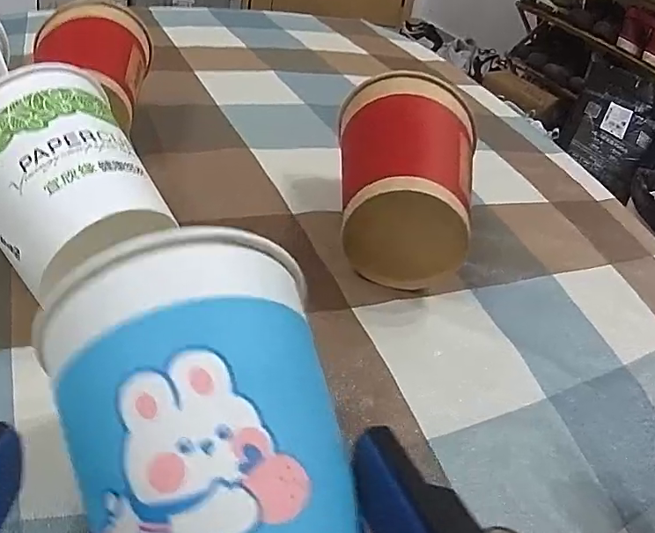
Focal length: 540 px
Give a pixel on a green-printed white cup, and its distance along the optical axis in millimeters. <60, 166>, 154 millimetres
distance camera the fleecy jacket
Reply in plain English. This photo doesn't show any fleecy jacket.
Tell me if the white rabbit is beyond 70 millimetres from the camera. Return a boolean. True
